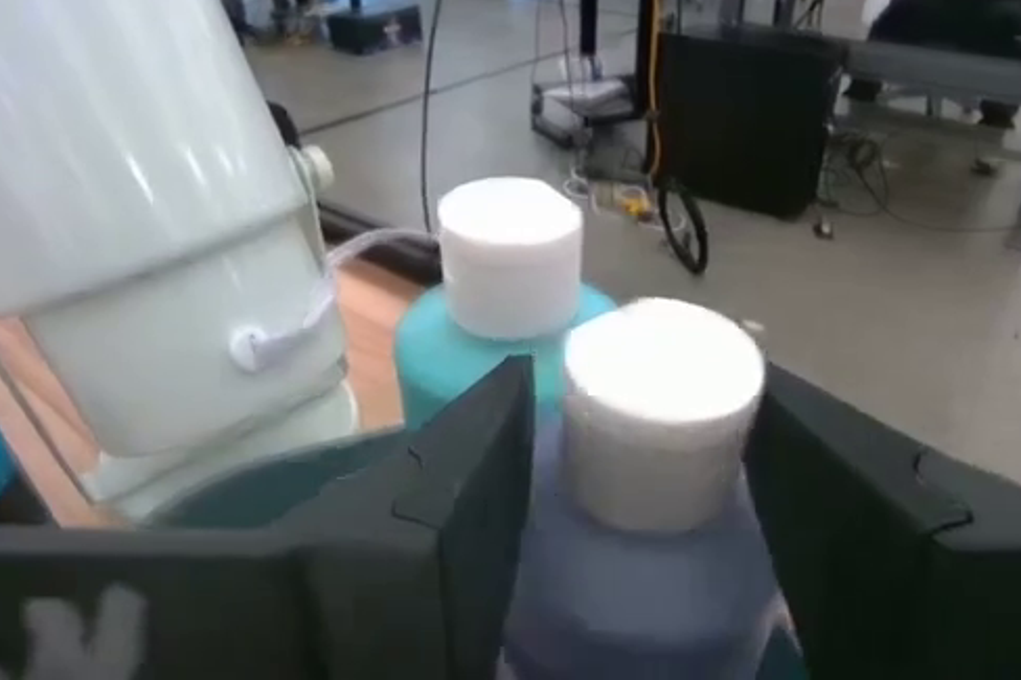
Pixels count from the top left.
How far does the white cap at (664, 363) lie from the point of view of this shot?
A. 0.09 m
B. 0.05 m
A

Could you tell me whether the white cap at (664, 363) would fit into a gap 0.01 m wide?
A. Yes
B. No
B

